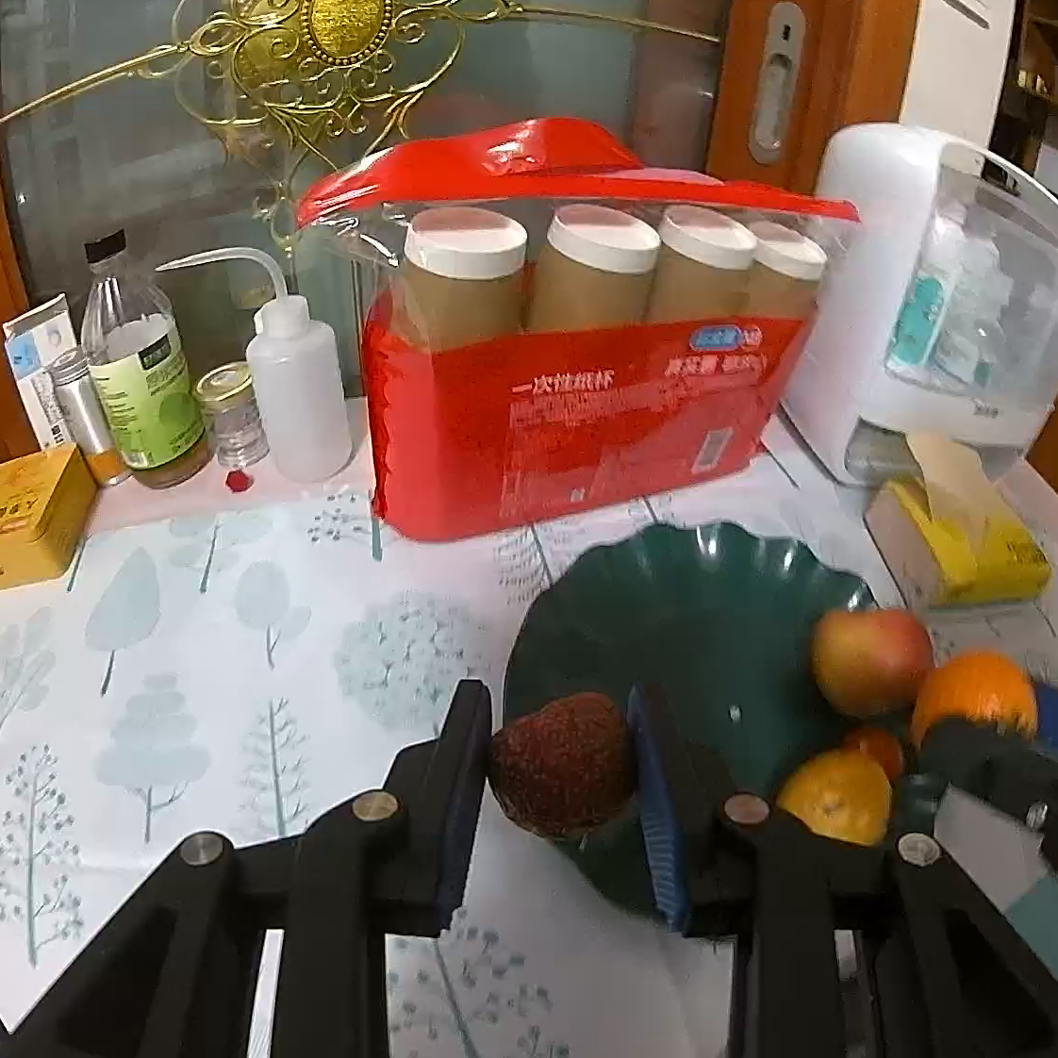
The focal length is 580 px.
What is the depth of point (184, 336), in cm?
34.8
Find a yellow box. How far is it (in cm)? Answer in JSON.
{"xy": [933, 557], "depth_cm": 32.1}
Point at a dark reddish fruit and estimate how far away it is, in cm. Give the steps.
Pixel: (561, 770)
Opposite edges: (493, 792), (631, 746)
Size in pixels = √((631 - 493)² + (792 - 746)²) = 145 px
Real size ≈ 2.7 cm
Depth = focal length · real size / size in pixels = 580 · 2.7 / 145 = 10.8 cm
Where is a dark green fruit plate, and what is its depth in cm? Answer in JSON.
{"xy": [713, 613], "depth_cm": 32.6}
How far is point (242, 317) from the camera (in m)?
0.36
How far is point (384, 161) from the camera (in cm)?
20.4
